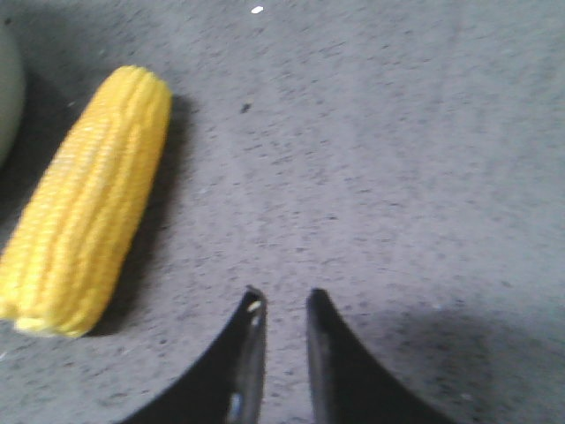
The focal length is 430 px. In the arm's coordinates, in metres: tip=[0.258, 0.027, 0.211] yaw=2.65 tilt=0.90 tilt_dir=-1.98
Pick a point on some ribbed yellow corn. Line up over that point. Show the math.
Ribbed yellow corn: at (67, 247)
Going straight down, the gripper lands at: (311, 379)
Offset right in the image ≈ -0.103 m
Offset up in the image ≈ 0.052 m
Image right, in the arm's axes = (cos(yaw), sin(yaw)) = (cos(2.65), sin(2.65)) = (-0.882, 0.472)
Image up, in the arm's axes = (-sin(yaw), cos(yaw)) = (-0.472, -0.882)
Move = offset right × image right + offset up × image up = -0.103 × (-0.882, 0.472) + 0.052 × (-0.472, -0.882) = (0.066, -0.094) m
Target = tip + move = (0.258, 0.027) + (0.066, -0.094) = (0.324, -0.067) m
Distance to move = √(0.066² + (-0.094)²) = 0.115 m
Already lined up (within 0.02 m)? 0.115 ≥ 0.02, so no
